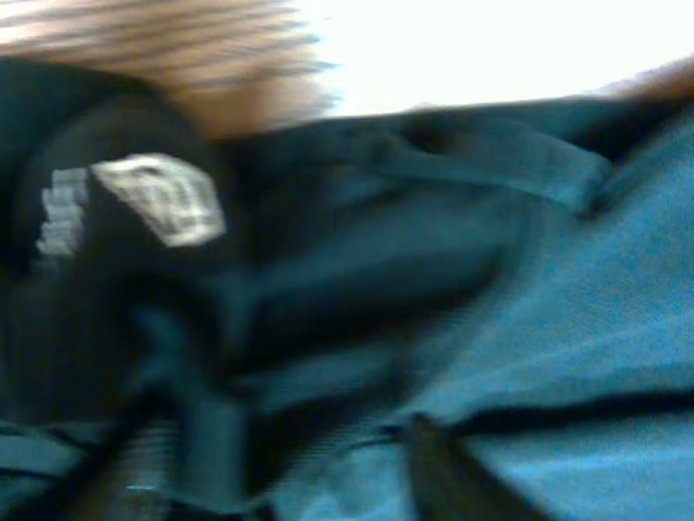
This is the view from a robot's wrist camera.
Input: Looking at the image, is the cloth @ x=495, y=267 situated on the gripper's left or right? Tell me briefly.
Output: From the hand's current position, the cloth @ x=495, y=267 is to the right.
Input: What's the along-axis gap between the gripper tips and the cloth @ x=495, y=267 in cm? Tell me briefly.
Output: Measured along the approach axis, the fingertips are short of the cloth @ x=495, y=267 by 6.5 centimeters.
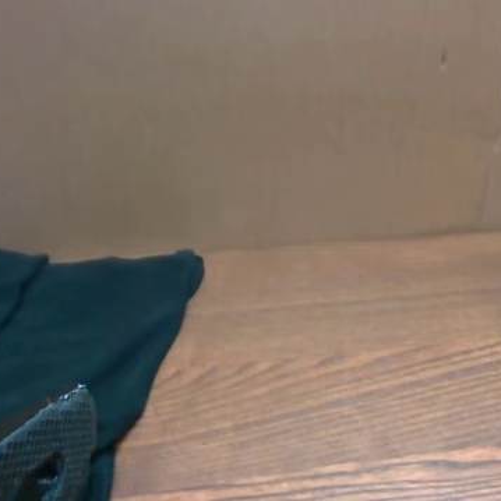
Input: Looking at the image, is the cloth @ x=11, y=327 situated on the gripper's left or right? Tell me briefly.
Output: From the hand's current position, the cloth @ x=11, y=327 is to the left.
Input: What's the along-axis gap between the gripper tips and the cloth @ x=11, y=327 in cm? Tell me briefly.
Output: Measured along the approach axis, the fingertips are short of the cloth @ x=11, y=327 by 28.2 centimeters.
